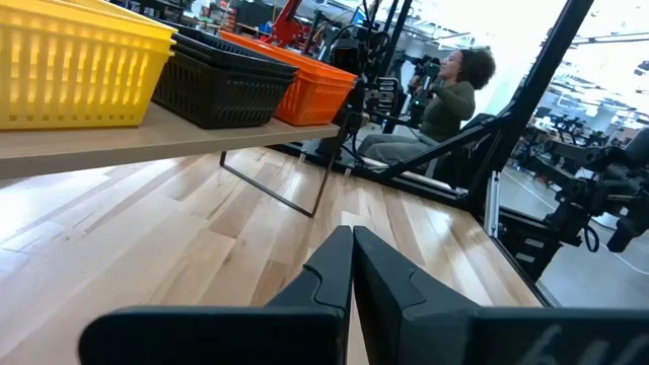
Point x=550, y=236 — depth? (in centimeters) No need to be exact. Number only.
79

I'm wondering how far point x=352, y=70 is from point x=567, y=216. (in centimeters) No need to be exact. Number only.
65

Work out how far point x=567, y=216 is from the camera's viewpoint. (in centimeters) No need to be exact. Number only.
78

